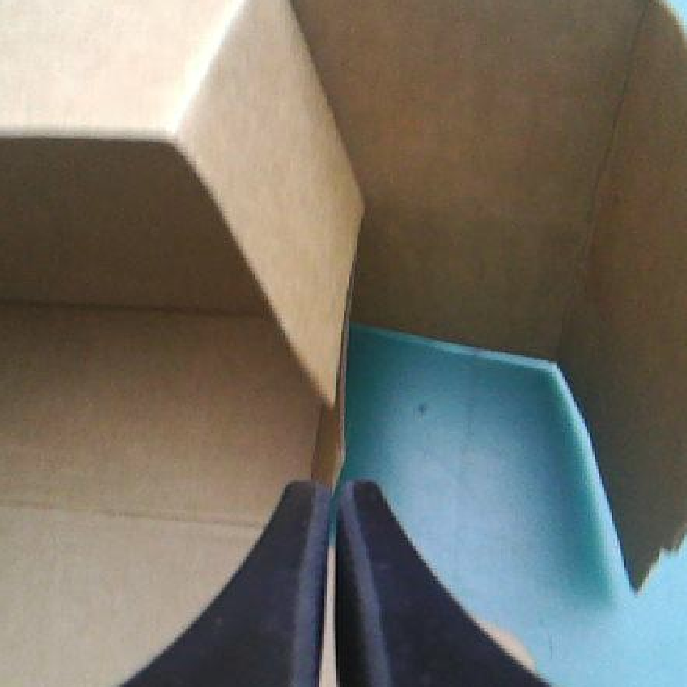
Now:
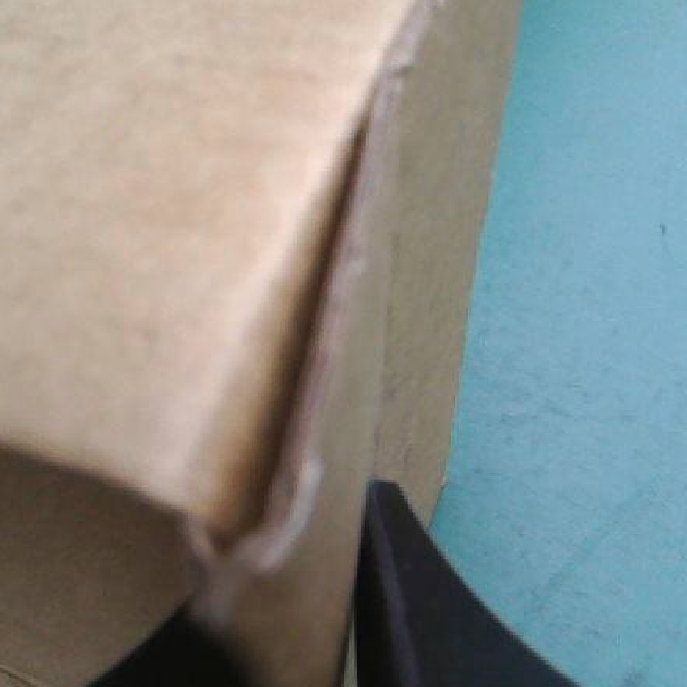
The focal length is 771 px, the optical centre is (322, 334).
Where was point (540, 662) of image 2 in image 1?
on the gripper
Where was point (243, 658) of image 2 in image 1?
on the gripper
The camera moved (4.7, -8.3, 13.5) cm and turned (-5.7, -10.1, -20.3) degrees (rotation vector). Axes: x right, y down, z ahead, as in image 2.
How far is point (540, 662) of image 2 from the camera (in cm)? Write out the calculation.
In image 1: it moves with the camera, so can't triangulate
Estimated depth ~ 7.4 cm
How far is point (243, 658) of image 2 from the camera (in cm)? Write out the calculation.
In image 1: it moves with the camera, so can't triangulate
Estimated depth ~ 7.2 cm
